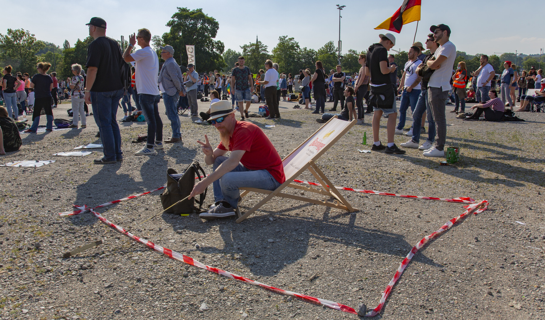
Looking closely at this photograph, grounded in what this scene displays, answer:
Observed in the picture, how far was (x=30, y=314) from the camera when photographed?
2209mm

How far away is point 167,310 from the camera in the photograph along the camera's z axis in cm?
225

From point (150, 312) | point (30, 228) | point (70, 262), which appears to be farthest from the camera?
point (30, 228)

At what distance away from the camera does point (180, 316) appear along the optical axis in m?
2.20

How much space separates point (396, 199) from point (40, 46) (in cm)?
8125

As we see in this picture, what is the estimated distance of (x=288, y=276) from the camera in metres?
2.66

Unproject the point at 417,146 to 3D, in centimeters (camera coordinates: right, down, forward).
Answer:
(306, -28, 701)

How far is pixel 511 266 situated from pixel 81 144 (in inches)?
328

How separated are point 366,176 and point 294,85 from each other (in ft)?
91.0

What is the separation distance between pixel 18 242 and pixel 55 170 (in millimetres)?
2810

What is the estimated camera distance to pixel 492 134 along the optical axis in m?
8.63

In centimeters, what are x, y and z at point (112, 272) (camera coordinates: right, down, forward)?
(-131, 92, 271)

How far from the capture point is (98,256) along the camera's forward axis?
2953 millimetres

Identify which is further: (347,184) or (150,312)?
(347,184)

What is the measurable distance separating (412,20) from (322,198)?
527cm

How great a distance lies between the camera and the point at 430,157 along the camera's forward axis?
628cm

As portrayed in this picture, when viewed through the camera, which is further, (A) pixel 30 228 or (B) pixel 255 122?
(B) pixel 255 122

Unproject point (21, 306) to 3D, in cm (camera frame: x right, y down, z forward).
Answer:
(-173, 101, 229)

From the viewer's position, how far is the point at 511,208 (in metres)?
3.94

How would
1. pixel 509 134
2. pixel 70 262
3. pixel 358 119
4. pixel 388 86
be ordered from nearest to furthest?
pixel 70 262, pixel 388 86, pixel 509 134, pixel 358 119

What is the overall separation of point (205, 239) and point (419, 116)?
17.8 feet

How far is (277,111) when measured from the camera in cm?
1197
